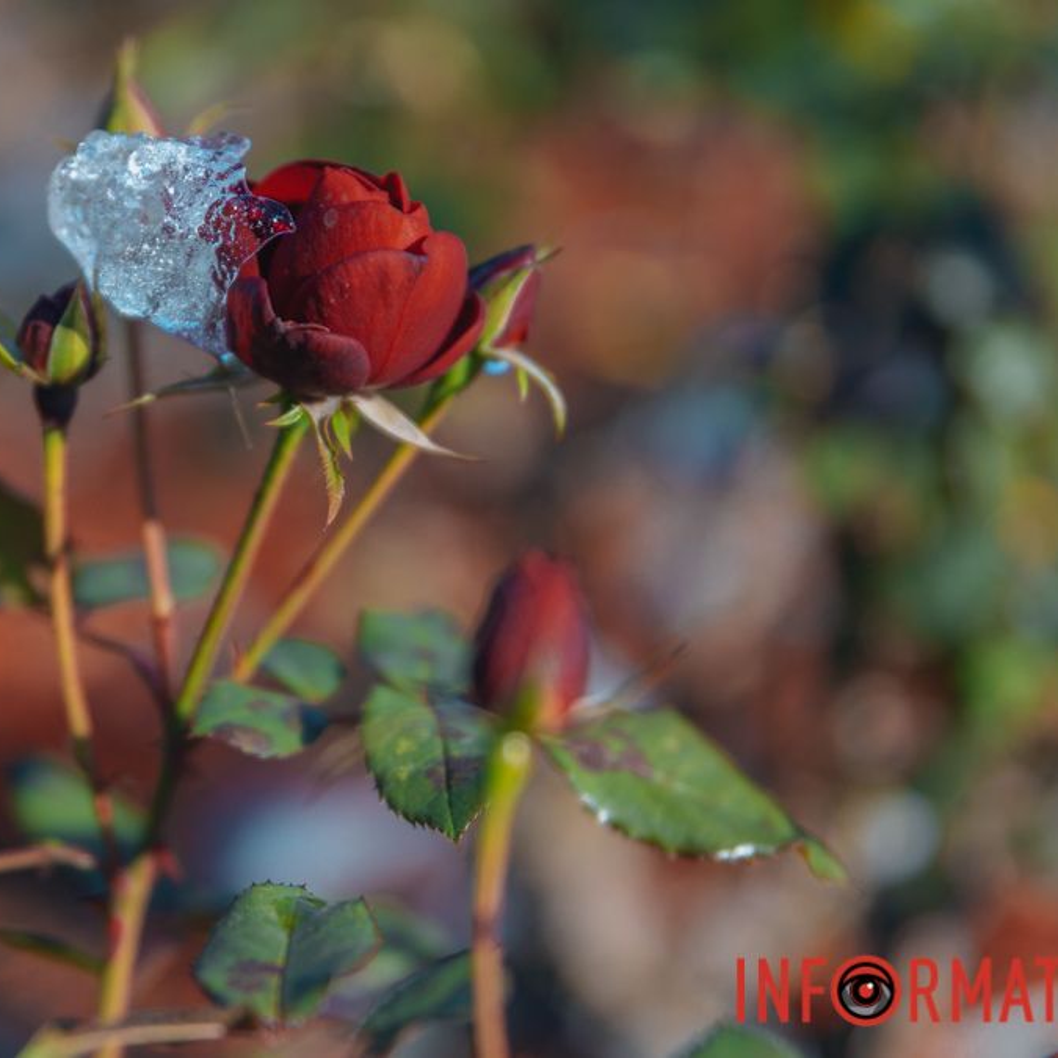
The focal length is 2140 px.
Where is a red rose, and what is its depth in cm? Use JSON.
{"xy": [351, 289], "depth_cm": 37.0}
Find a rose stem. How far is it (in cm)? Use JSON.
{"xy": [177, 740], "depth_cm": 42.7}
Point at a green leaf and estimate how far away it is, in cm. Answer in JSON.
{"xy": [676, 789], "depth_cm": 41.5}
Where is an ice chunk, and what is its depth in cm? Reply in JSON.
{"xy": [162, 226], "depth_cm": 38.6}
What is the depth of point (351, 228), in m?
0.372
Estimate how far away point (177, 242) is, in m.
0.385
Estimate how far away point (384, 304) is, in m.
0.371
